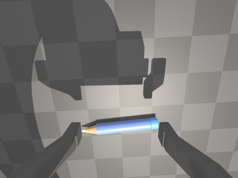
[INFO] depth reading for the marker at (123, 126) (mm): 201
[INFO] the spot at pixel (101, 24) depth (from camera) (mm): 169
[INFO] the spot at pixel (113, 2) to the marker at (123, 126) straight line (mm): 160
[INFO] Distance (the spot at pixel (167, 167), the spot at pixel (101, 24)) (mm): 257
